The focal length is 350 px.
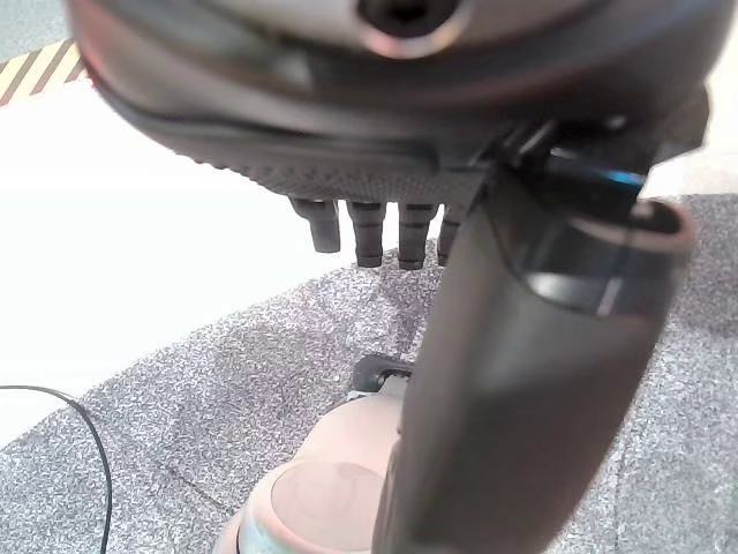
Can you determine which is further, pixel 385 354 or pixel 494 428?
pixel 385 354

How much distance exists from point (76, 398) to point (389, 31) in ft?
2.049

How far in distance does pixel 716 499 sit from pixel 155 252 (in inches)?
32.01

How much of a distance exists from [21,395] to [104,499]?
0.603ft

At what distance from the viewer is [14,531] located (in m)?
0.453

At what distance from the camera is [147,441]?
46.7 cm

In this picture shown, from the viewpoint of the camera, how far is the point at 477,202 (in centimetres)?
6.5

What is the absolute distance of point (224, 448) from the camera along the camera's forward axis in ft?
1.525

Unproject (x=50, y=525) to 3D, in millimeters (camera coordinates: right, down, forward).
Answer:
(-443, 314, 454)

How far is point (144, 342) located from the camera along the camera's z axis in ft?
1.579

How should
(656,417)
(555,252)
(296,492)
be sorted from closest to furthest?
(555,252), (296,492), (656,417)

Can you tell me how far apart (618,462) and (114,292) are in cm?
70.7

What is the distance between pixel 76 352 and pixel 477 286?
0.612 metres

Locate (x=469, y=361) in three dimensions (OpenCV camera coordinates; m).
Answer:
(0.015, 0.013, 0.063)

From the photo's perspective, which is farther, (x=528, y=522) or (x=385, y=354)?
(x=385, y=354)

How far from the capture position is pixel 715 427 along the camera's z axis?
17.61 inches

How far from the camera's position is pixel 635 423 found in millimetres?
449

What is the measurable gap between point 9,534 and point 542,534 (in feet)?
2.346

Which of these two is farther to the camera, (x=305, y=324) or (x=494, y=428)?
(x=305, y=324)

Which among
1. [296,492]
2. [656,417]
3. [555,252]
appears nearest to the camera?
[555,252]

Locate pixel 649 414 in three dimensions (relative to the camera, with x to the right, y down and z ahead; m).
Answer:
(0.340, 0.162, 0.450)

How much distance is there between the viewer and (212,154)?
6.4cm

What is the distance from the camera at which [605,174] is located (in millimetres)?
57
